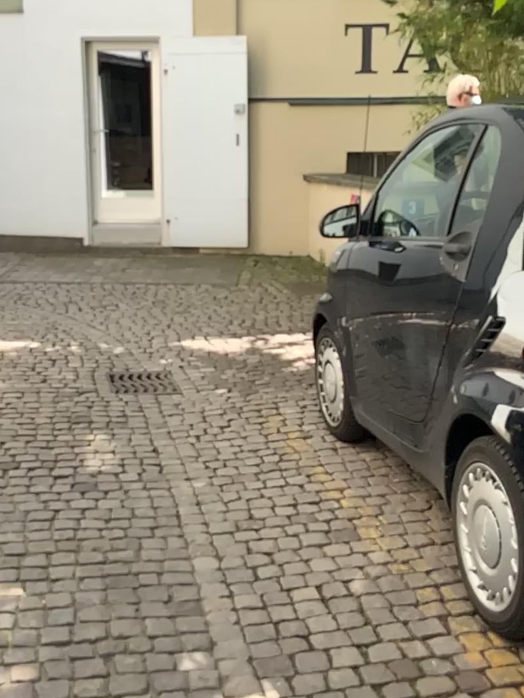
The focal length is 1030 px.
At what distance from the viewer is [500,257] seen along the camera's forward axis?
122 inches

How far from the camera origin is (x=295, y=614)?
3.16 m

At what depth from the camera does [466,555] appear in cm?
313

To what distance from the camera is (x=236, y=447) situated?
4.67 meters

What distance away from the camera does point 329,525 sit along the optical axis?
3.82 meters

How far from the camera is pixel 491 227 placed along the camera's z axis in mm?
3136

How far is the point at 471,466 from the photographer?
10.3ft

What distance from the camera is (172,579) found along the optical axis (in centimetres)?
338

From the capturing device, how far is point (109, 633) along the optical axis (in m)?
3.02
